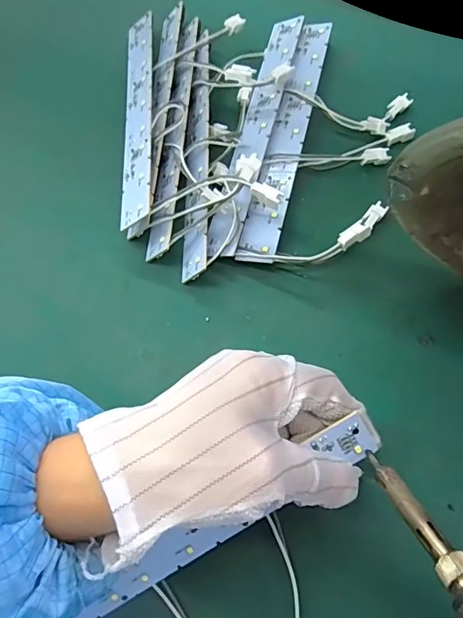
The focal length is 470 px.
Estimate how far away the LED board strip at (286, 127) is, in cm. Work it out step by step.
Opposite edges: (321, 24), (254, 254)
Physical size ≈ 15.9 cm
Apparent size = √((321 - 254)² + (254 - 24)²) = 240 px
Depth = focal length × physical size / apparent size = 470 × 15.9 / 240 = 31.1 cm
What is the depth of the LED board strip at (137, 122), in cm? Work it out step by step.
Opposite edges: (143, 16), (134, 224)
Physical size ≈ 14.3 cm
Apparent size = √((143 - 134)² + (224 - 16)²) = 208 px
Depth = focal length × physical size / apparent size = 470 × 14.3 / 208 = 32.3 cm
